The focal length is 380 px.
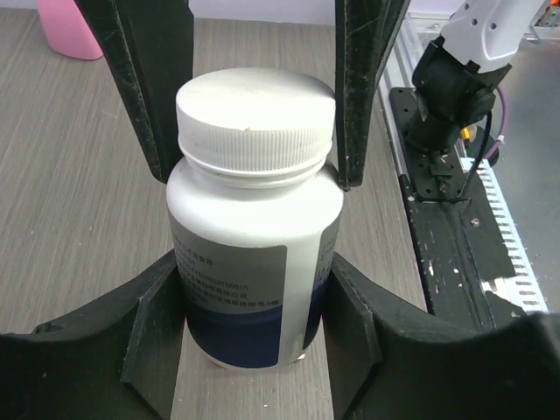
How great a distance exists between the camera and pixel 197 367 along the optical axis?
0.355 meters

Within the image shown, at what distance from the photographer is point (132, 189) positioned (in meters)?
0.450

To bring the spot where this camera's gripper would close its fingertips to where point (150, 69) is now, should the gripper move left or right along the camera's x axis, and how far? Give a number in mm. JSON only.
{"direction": "left", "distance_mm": 23}

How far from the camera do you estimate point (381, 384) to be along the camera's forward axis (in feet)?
0.241

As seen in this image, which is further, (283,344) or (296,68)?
(296,68)

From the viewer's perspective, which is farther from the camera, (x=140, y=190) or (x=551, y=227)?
(x=551, y=227)

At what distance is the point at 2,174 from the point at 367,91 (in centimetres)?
50.5

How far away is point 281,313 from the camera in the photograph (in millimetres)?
109

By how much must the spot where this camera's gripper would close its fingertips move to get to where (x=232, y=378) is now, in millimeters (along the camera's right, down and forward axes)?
(-34, 140, 205)

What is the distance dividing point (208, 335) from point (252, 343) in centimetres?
1.5

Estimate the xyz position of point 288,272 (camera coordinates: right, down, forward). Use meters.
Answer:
(0.002, 0.016, 0.100)

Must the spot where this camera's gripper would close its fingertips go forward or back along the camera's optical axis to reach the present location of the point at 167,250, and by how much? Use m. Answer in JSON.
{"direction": "forward", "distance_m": 0.265}

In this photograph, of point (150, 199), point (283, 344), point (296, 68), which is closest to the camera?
point (283, 344)

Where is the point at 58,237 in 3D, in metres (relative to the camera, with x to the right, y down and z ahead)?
(-0.248, 0.031, 0.407)

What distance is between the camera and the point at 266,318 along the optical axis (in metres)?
0.109

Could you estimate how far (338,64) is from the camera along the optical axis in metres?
0.089

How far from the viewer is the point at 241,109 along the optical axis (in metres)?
0.086

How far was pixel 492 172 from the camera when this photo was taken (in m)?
0.521

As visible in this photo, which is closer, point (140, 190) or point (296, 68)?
point (140, 190)

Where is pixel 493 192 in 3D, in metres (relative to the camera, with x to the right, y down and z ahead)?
(0.275, -0.022, 0.502)

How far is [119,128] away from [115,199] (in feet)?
0.380

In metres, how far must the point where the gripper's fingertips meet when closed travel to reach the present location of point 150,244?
0.299

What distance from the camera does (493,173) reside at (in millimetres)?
520

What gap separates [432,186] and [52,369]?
49.4cm

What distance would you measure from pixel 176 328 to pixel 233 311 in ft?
0.092

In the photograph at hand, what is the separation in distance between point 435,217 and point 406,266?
0.081 metres

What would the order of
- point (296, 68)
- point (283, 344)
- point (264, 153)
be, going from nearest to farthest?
point (264, 153) < point (283, 344) < point (296, 68)
